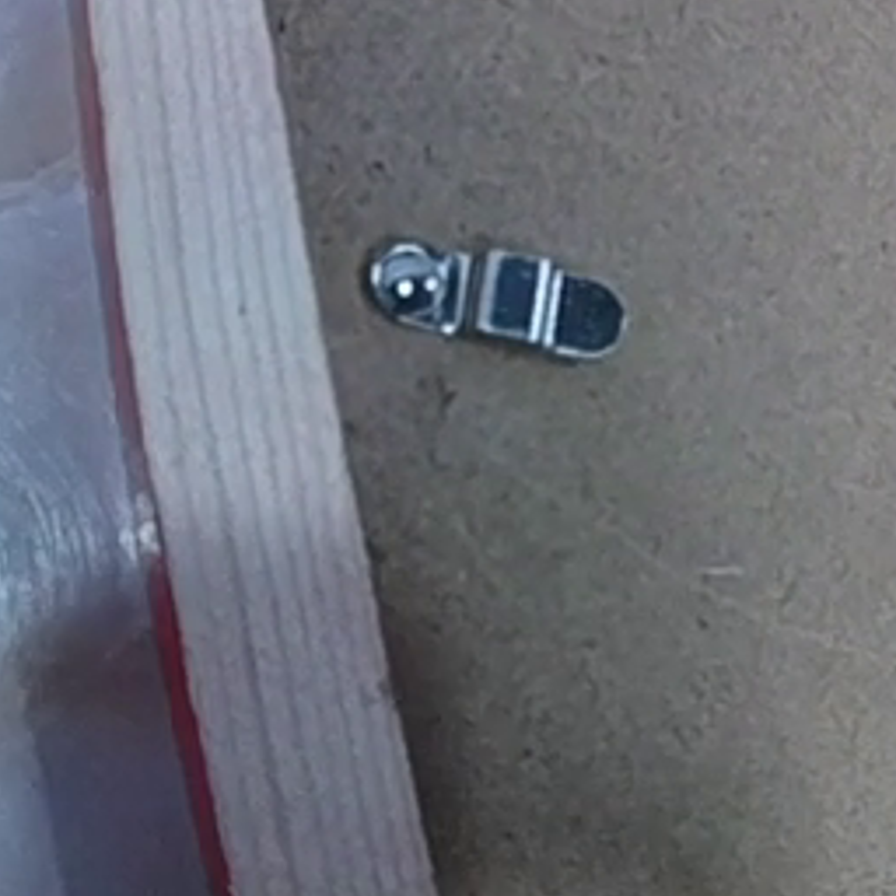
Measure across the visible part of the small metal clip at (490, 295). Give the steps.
Actual size ~ 2.6 cm
Edges: (369, 271), (623, 322)
Size in pixels = sqrt((623 - 369)**2 + (322 - 271)**2) = 259 px
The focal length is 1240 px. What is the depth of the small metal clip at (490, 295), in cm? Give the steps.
Depth = focal length * actual size / size in pixels = 1240 * 2.6 / 259 = 12.4 cm
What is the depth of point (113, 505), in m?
0.11
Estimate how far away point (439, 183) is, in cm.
12.0
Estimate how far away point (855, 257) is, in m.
0.14
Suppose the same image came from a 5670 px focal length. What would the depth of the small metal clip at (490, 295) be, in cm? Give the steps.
Depth = focal length * actual size / size in pixels = 5670 * 2.6 / 259 = 56.9 cm
